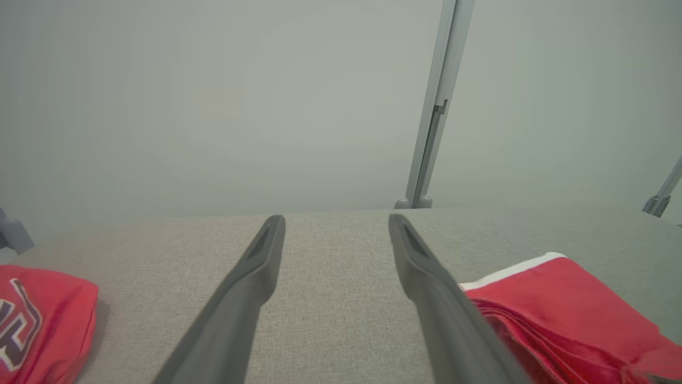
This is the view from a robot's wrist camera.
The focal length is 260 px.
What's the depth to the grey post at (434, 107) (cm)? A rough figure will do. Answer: 64
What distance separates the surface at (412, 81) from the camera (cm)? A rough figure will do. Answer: 60
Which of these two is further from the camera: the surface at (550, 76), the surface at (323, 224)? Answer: surface at (550, 76)
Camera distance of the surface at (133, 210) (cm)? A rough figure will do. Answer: 60
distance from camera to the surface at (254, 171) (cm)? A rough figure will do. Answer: 62
